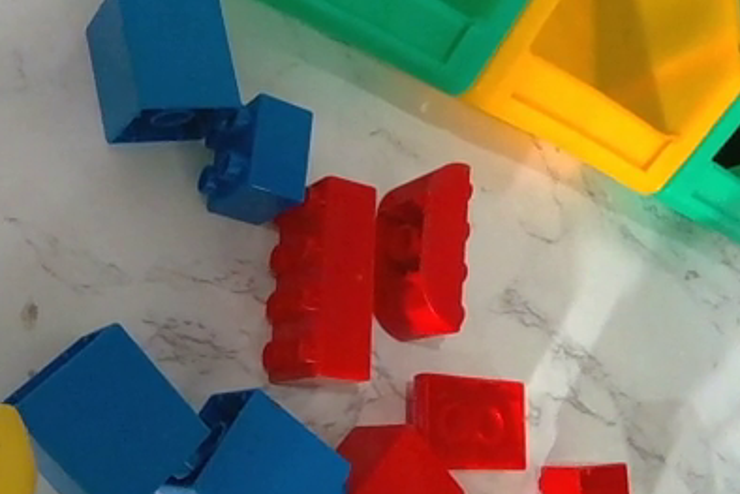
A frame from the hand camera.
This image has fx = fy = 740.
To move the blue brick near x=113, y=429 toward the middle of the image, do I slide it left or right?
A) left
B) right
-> B
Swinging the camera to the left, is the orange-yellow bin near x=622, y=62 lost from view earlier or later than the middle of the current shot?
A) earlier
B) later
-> A
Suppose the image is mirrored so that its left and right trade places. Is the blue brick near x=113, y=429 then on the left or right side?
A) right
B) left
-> A
